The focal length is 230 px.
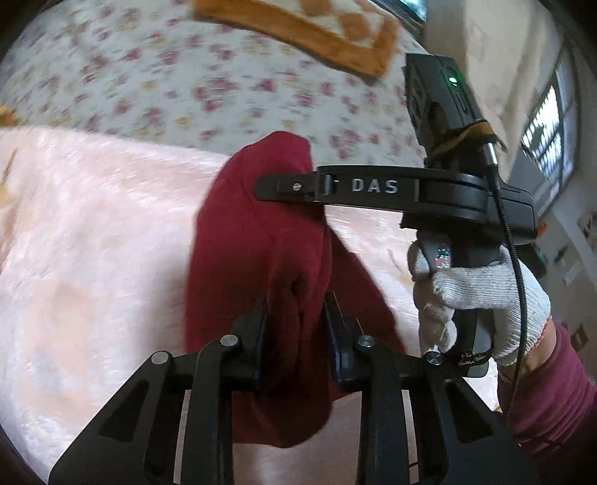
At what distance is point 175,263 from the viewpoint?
24.7cm

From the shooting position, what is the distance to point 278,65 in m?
0.31

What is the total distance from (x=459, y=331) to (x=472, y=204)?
8.2 cm

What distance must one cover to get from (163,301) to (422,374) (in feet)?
0.77

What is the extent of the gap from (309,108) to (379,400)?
0.43 meters

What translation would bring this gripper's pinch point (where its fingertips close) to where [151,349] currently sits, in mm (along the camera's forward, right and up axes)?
(34, -133, -62)

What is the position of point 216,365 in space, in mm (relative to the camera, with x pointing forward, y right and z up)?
(65, -26, -40)

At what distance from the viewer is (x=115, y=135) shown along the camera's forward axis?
0.24m

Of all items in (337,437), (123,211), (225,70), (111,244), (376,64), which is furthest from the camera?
(376,64)

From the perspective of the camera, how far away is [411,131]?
0.48m

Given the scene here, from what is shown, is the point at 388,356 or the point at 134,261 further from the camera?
the point at 134,261

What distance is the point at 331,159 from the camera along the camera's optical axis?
16.37 inches

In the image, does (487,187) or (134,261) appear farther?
(134,261)

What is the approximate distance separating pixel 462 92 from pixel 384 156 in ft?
1.46

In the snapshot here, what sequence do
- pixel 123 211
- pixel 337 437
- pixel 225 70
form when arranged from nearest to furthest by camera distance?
pixel 337 437 < pixel 123 211 < pixel 225 70

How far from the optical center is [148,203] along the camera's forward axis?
0.28 metres

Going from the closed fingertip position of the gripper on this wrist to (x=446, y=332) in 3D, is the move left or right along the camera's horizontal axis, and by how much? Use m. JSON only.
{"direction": "right", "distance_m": 0.087}

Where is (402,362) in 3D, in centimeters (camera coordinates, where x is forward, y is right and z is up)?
(7.1, 4.0, -4.4)

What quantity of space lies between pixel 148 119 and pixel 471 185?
0.40 meters

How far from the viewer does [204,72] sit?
0.898ft

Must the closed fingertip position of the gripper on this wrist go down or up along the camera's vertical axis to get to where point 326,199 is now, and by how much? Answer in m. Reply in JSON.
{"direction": "up", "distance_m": 0.054}

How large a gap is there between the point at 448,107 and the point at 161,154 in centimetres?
33.0

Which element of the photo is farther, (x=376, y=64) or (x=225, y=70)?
(x=376, y=64)

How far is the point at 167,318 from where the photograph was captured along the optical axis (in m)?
0.20

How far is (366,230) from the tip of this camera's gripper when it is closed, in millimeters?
372

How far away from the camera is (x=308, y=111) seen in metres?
0.37

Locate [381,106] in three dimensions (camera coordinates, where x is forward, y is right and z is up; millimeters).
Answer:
(416, 189, 305)
